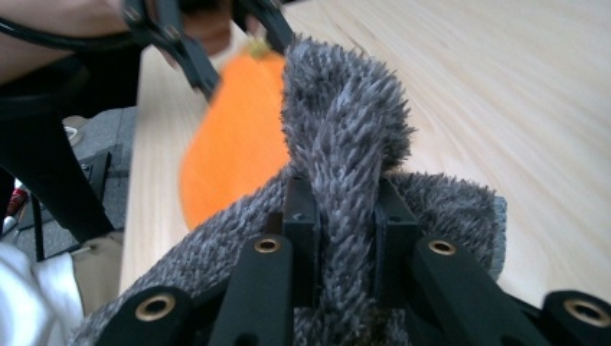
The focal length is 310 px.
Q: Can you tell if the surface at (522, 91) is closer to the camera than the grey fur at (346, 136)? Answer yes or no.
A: no
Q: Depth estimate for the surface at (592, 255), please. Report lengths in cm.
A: around 17.6 centimeters
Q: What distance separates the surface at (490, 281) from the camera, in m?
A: around 0.059 meters
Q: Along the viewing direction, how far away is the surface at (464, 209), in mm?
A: around 92 millimeters
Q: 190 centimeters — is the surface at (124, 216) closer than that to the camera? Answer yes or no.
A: yes
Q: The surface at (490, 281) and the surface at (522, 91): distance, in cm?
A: around 28.2 centimeters
